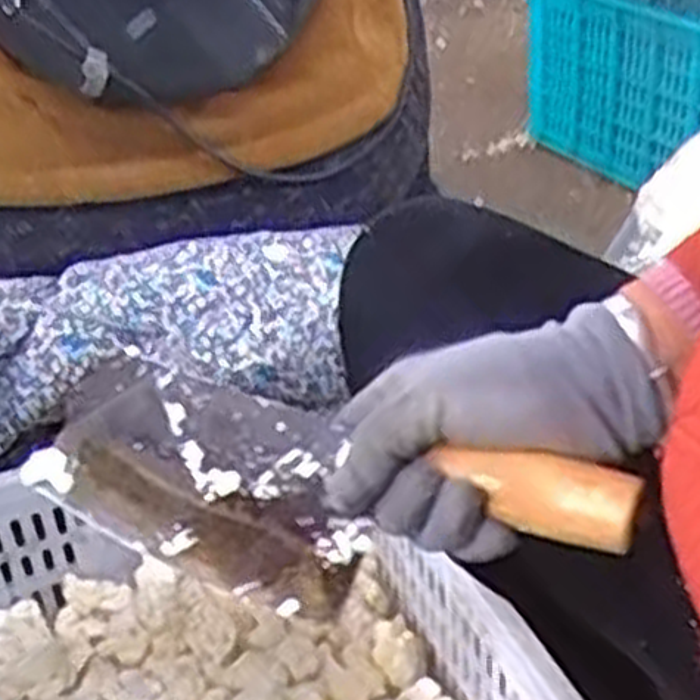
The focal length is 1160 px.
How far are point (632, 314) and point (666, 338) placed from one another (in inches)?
0.62

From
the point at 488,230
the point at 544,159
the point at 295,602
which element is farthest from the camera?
the point at 544,159

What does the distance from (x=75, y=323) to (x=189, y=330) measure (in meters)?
0.079

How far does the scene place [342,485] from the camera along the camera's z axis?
1.509 ft

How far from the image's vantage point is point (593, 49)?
173.8 cm

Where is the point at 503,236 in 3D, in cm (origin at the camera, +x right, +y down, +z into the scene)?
(8.0, -5.9, 60.7)

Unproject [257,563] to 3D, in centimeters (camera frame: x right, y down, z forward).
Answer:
(-3.8, 8.7, 47.1)

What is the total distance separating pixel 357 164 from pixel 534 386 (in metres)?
0.475

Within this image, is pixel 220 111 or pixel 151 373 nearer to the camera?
pixel 151 373

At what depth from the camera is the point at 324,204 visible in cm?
86.8

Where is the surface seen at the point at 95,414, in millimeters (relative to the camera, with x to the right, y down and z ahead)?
(-118, 30, 532)

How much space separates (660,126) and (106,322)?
43.96 inches

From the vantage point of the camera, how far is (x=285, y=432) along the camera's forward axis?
493 mm

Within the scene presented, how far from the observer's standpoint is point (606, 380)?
1.438ft

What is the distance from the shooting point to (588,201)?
174.5 cm

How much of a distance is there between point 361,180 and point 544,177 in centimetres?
96.4

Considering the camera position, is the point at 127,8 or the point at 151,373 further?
the point at 127,8

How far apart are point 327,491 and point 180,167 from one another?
436 millimetres

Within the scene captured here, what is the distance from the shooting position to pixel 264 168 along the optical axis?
84.4cm

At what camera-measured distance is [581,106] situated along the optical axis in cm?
179.1

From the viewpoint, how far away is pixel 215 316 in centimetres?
77.2

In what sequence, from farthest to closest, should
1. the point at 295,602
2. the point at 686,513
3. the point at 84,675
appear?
the point at 84,675
the point at 295,602
the point at 686,513

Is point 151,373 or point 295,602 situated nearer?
point 295,602
